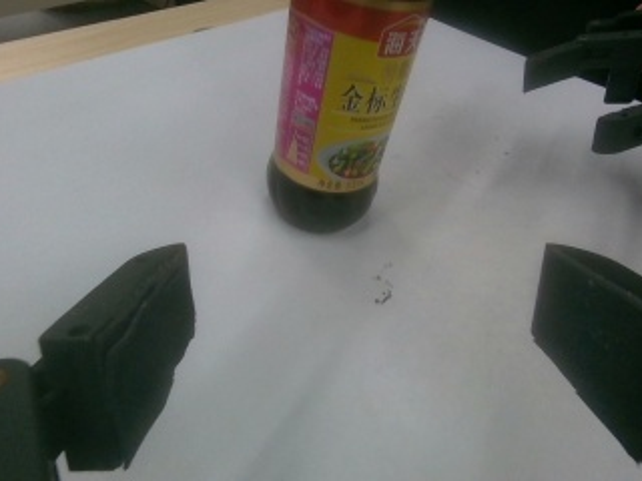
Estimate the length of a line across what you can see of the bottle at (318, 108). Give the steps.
Actual size ≈ 5.6 cm
Endpoints: (278, 103), (392, 119)
Size in pixels = sqrt((392 - 278)^2 + (119 - 103)^2) = 115 px
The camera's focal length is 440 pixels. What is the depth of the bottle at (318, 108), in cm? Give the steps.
Depth = focal length * actual size / size in pixels = 440 * 5.6 / 115 = 21.4 cm
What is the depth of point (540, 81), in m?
0.301
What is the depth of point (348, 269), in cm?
24.4
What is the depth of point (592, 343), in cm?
7.8
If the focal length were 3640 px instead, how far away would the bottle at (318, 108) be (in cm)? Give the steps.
Depth = focal length * actual size / size in pixels = 3640 * 5.6 / 115 = 177.3 cm
